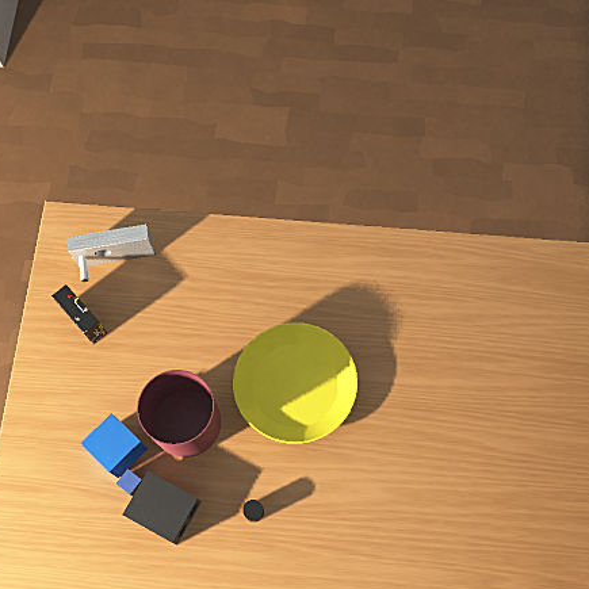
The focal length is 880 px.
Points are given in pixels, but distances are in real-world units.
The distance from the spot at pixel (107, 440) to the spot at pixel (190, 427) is 4 in.
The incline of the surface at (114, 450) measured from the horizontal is 0°.
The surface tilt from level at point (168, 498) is 0°.
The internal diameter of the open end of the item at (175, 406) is 4 in.
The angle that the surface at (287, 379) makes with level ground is 0°.
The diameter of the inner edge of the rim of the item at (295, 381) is 6 in.
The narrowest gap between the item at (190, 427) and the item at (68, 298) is 5 in.
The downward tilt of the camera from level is 70°.
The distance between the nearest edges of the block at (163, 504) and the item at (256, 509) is 2 in.
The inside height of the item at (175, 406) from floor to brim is 4 in.
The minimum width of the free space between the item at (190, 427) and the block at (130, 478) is 2 in.
